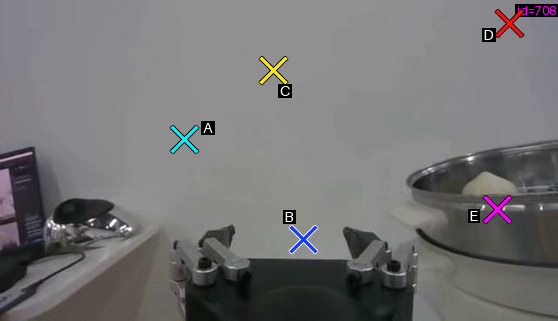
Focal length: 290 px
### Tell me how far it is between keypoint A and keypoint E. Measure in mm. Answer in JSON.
{"estimate_mm": 610}

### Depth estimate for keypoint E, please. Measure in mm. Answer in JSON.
{"estimate_mm": 292}

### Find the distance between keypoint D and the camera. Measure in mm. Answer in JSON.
{"estimate_mm": 645}

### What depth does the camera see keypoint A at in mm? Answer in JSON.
{"estimate_mm": 687}

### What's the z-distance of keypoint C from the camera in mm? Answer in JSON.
{"estimate_mm": 671}

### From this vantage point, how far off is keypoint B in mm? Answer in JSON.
{"estimate_mm": 698}

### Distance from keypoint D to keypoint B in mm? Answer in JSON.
{"estimate_mm": 686}

